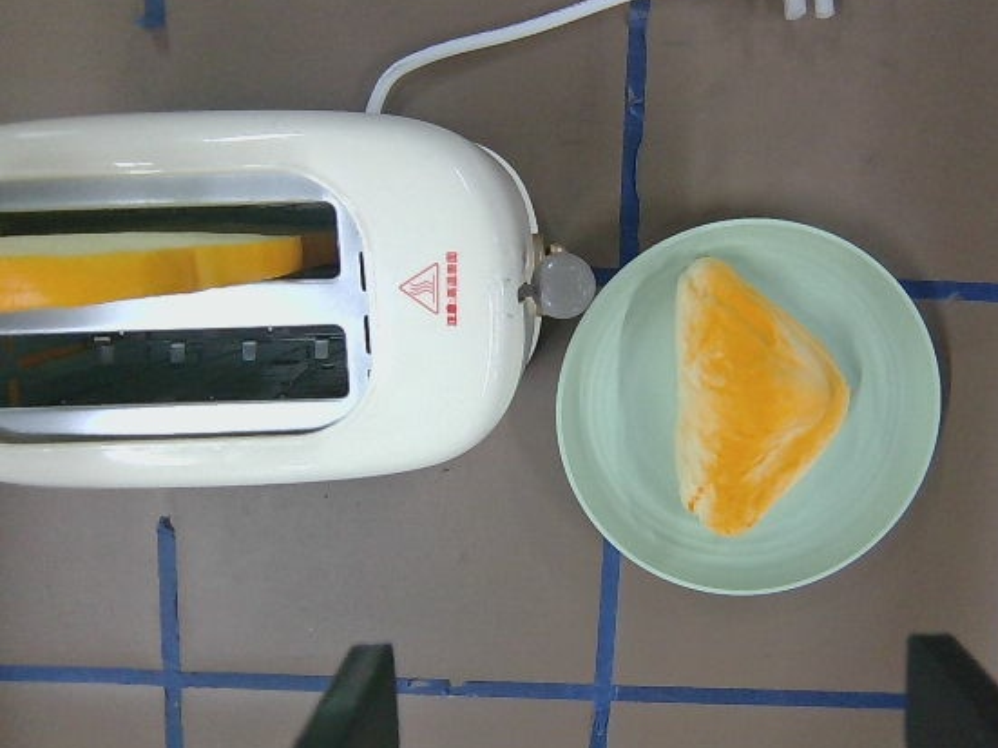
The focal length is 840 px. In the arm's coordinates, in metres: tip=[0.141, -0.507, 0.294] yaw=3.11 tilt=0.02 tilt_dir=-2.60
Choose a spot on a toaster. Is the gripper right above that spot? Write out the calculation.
Toaster: pixel (368, 363)
Spot straight below the gripper: (596, 409)
Offset right in the picture ≈ -0.082 m
Offset up in the picture ≈ 0.043 m
Picture right, in the arm's axes = (cos(yaw), sin(yaw)) = (cos(3.11), sin(3.11)) = (-1.000, 0.032)
Picture up, in the arm's axes = (-sin(yaw), cos(yaw)) = (-0.032, -1.000)
Move = offset right × picture right + offset up × picture up = -0.082 × (-1.000, 0.032) + 0.043 × (-0.032, -1.000) = (0.081, -0.046) m
Target = tip + move = (0.141, -0.507) + (0.081, -0.046) = (0.222, -0.553) m
Distance to move = √(0.081² + (-0.046)²) = 0.093 m
Lined up (within 0.02 m)? 0.093 ≥ 0.02, so no
